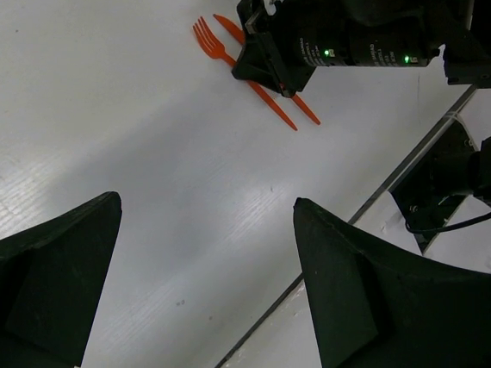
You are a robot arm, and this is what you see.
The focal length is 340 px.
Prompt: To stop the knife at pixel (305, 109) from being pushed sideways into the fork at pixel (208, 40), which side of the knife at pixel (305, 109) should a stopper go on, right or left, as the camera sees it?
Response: left

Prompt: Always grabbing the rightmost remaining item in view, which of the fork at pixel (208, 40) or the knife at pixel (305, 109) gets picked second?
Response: the fork

